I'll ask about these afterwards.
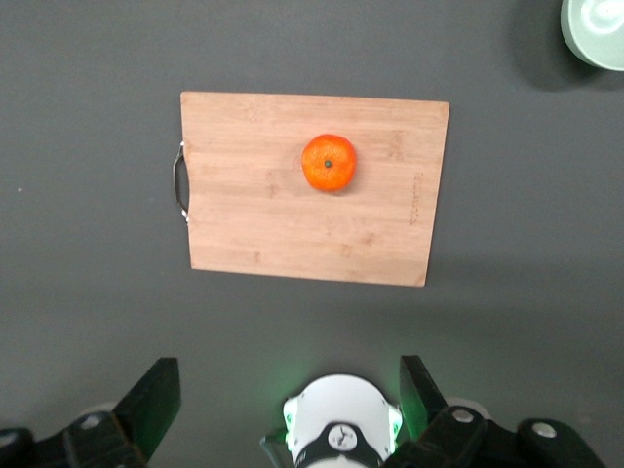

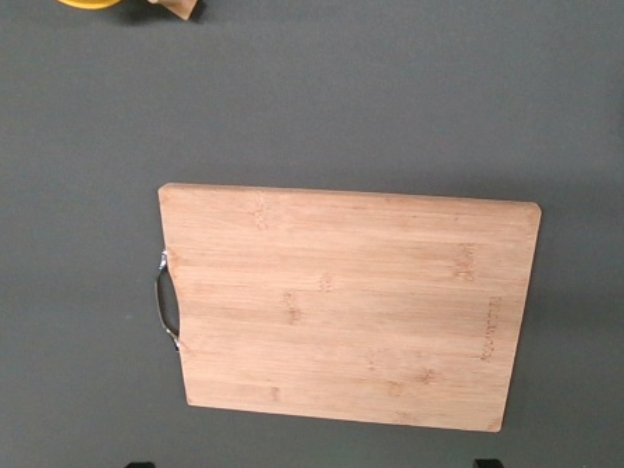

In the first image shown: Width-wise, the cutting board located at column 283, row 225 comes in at 32.2 centimeters.
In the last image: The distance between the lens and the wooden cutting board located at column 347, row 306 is 50.4 centimeters.
